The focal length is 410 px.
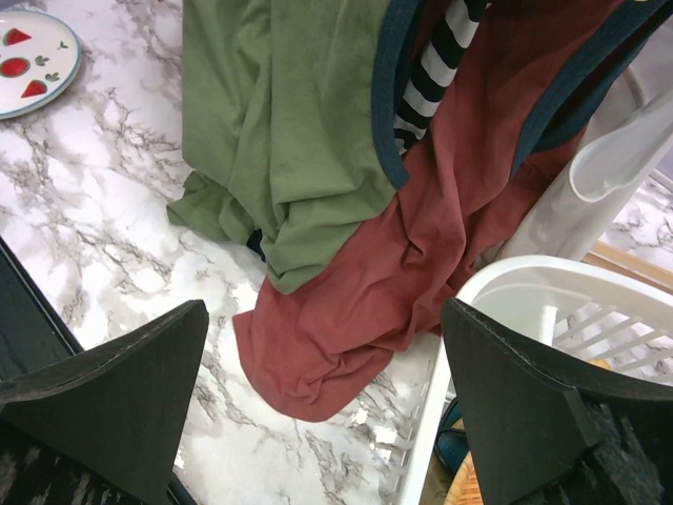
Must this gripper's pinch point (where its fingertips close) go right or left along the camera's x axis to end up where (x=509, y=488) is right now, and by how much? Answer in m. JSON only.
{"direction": "right", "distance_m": 0.044}

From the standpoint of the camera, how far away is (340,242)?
39.4cm

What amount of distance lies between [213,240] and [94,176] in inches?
7.18

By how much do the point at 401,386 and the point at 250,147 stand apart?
11.32 inches

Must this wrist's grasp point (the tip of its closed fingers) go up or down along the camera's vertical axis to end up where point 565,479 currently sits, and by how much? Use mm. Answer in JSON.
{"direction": "down", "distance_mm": 19}

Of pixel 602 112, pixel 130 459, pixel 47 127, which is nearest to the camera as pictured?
pixel 130 459

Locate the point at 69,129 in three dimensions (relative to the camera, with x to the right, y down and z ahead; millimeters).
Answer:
(-360, -167, 545)

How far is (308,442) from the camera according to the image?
408 millimetres

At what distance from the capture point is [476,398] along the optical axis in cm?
11.3

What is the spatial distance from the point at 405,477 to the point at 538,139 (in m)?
0.25

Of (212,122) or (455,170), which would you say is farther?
(212,122)

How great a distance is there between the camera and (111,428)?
0.286 feet

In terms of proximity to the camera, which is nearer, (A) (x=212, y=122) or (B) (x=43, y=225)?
(A) (x=212, y=122)

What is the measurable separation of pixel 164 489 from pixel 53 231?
47.7 centimetres

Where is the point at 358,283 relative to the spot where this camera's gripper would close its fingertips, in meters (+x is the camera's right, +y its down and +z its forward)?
(0.025, 0.010, 0.281)

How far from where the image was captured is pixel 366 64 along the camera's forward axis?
27.8 cm

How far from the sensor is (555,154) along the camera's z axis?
1.116ft

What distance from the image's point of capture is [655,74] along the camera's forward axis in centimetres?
25.6

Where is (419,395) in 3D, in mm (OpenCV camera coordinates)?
(84, 148, 435)

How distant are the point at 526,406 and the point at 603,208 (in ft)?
0.91

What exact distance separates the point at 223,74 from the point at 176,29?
37.1 centimetres

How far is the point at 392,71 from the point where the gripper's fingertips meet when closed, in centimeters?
18.7

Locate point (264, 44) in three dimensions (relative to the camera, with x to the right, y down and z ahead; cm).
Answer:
(-6.5, -18.3, 35.7)

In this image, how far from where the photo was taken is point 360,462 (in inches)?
15.88

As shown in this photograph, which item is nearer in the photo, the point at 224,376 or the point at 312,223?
the point at 312,223

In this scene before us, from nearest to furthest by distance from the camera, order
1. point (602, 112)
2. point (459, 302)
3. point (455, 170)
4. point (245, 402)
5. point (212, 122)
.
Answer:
1. point (459, 302)
2. point (602, 112)
3. point (455, 170)
4. point (212, 122)
5. point (245, 402)

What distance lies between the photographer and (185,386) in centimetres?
12.7
